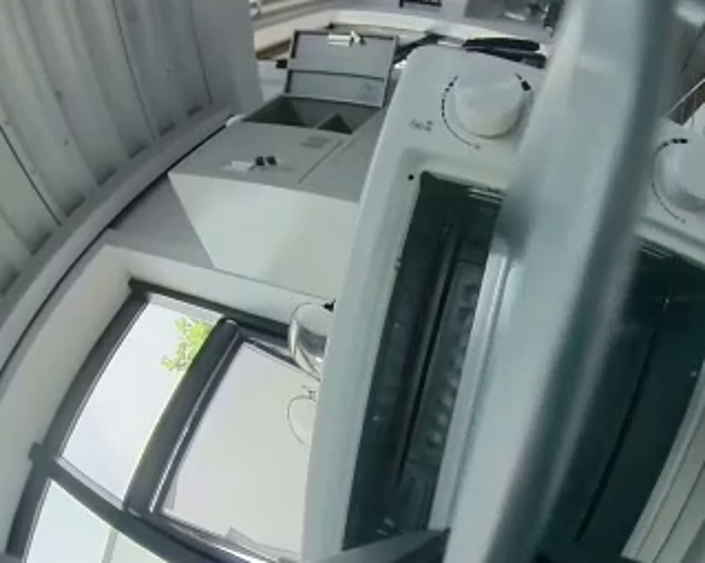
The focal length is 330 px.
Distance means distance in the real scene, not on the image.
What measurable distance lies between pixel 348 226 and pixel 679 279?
0.77m

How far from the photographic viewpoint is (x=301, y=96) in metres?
1.32

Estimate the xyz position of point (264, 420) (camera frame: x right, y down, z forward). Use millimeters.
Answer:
(-392, 553, 1360)

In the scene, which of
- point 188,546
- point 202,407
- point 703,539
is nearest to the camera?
point 703,539

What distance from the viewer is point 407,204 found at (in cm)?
19.2

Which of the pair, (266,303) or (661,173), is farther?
(266,303)

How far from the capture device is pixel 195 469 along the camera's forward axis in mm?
1213

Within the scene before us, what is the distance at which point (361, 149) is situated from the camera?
986mm

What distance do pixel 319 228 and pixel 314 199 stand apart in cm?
9.1

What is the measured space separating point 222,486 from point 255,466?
153 millimetres

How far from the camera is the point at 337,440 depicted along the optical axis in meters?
0.19

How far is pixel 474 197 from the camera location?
18.3 cm

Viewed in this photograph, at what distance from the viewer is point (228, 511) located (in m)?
1.14

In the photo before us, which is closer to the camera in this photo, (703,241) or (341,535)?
(703,241)

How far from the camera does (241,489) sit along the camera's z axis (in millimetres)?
1189

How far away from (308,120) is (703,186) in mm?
1436

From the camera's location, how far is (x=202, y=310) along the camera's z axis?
5.225 ft

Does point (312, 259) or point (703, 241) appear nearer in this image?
point (703, 241)

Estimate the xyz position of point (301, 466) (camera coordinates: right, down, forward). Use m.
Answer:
(-0.245, 0.725, 1.257)

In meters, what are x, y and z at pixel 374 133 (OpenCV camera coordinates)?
(0.049, -0.454, 1.048)

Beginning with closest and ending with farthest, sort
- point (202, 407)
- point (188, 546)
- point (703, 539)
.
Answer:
point (703, 539) → point (188, 546) → point (202, 407)

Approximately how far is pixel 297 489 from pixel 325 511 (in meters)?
1.23

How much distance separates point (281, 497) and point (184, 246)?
3.573 ft
